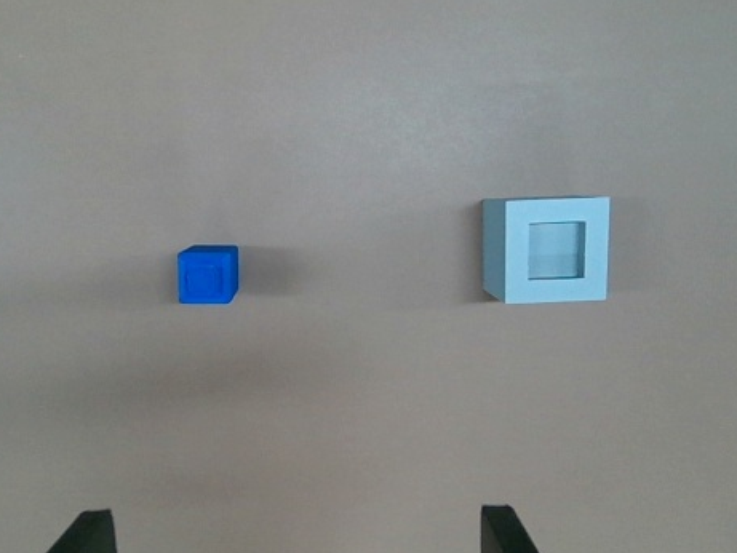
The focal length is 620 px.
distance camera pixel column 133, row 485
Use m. 0.630 meters
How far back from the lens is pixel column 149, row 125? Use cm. 58.1 centimeters
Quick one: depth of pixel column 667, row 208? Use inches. 24.7 inches
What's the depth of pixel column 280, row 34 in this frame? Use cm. 57.9 centimeters
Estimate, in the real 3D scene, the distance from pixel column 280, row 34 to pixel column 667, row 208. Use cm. 41.6 centimeters
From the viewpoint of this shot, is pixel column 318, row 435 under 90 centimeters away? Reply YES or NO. YES
